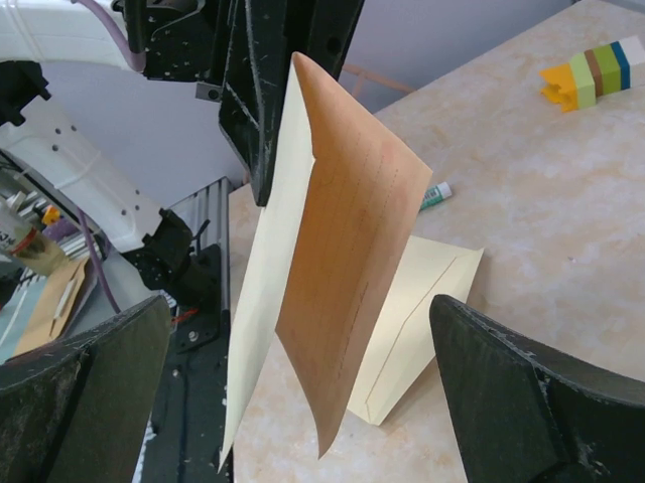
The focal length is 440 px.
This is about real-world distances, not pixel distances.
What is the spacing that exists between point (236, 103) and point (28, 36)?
0.23m

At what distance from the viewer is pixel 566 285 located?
417 mm

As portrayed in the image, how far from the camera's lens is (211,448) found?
1.555 ft

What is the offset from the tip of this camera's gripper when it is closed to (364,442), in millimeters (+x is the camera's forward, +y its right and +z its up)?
(256, 46, -166)

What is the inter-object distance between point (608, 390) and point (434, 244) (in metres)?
0.46

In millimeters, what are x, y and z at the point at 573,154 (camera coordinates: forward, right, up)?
(517, 295, 102)

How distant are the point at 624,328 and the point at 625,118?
284 mm

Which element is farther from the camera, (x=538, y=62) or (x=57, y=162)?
(x=538, y=62)

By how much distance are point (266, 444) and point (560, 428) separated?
427 mm

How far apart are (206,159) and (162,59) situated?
0.56 m

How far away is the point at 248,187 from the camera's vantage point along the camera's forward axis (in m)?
0.82

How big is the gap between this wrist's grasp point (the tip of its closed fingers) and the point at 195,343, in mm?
482

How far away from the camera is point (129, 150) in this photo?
82.0 centimetres

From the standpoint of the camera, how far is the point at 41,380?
0.08 meters

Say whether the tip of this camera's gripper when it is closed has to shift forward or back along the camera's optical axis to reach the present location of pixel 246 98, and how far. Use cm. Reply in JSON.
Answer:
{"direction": "forward", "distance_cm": 8.2}

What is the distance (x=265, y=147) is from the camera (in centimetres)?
19.7

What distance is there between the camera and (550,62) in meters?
0.65

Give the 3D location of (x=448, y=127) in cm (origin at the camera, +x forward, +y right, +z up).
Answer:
(66.2, 19.0, 17.2)

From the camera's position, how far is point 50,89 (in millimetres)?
721

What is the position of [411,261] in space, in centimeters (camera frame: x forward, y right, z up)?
(52.4, 10.6, -2.4)

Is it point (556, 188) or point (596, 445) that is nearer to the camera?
point (596, 445)

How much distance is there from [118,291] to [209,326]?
27.9 centimetres

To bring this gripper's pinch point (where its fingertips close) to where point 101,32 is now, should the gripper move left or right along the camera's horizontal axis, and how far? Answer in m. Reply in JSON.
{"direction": "left", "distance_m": 0.161}

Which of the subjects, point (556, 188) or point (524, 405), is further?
point (556, 188)

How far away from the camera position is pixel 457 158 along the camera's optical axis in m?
0.61

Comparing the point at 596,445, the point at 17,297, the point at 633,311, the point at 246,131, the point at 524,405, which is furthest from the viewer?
the point at 17,297

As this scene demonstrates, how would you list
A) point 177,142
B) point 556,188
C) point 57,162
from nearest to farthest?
point 57,162 → point 556,188 → point 177,142
